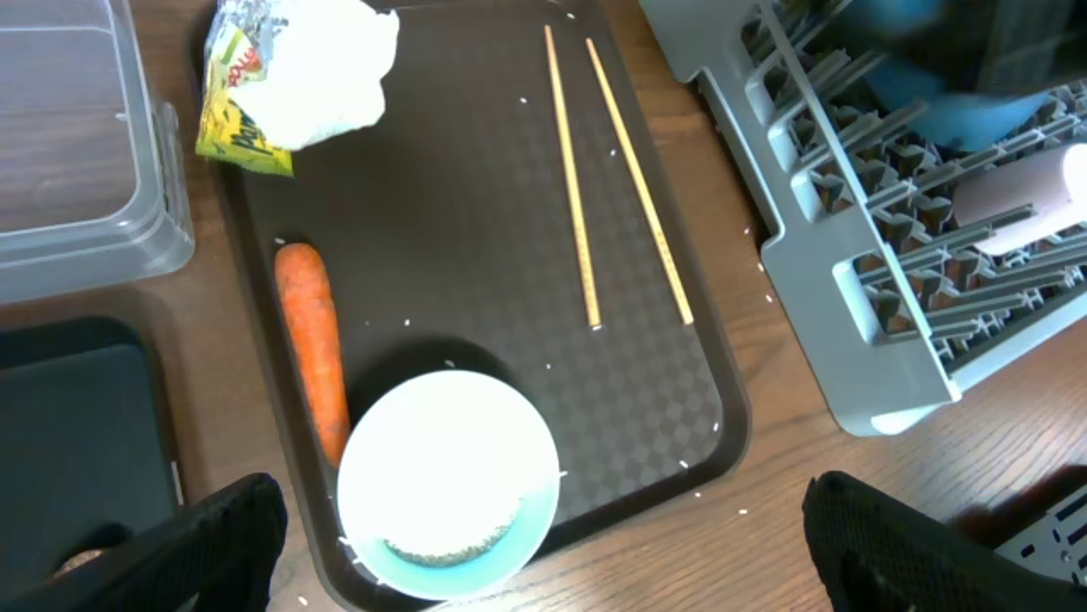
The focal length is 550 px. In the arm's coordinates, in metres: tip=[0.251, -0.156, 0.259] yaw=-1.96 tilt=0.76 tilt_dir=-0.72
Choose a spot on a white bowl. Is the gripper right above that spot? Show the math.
White bowl: pixel (450, 436)
Where the gripper would land: (420, 462)
Gap right in the picture ~ 0.016 m
Gap up in the picture ~ 0.015 m
Picture right, in the arm's axes = (cos(yaw), sin(yaw)) = (cos(-1.96), sin(-1.96)) = (-0.379, -0.925)
Picture up, in the arm's axes = (-sin(yaw), cos(yaw)) = (0.925, -0.379)
Move = gap right * picture right + gap up * picture up = 0.016 * (-0.379, -0.925) + 0.015 * (0.925, -0.379) = (0.008, -0.020) m
Goal = tip + move = (0.251, -0.156) + (0.008, -0.020) = (0.259, -0.176) m
Distance to move = sqrt(0.008**2 + (-0.020)**2) = 0.022 m
Lined up (within 0.02 m)? 0.022 >= 0.02, so no
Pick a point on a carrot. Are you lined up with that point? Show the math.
Carrot: pixel (299, 266)
Where the gripper would land: (420, 462)
Gap right in the picture ~ -0.078 m
Gap up in the picture ~ 0.109 m
Picture right, in the arm's axes = (cos(yaw), sin(yaw)) = (cos(-1.96), sin(-1.96)) = (-0.379, -0.925)
Picture up, in the arm's axes = (-sin(yaw), cos(yaw)) = (0.925, -0.379)
Move = gap right * picture right + gap up * picture up = -0.078 * (-0.379, -0.925) + 0.109 * (0.925, -0.379) = (0.130, 0.031) m
Goal = tip + move = (0.251, -0.156) + (0.130, 0.031) = (0.381, -0.125) m
Distance to move = sqrt(0.130**2 + 0.031**2) = 0.134 m
Lined up (within 0.02 m)? 0.134 >= 0.02, so no
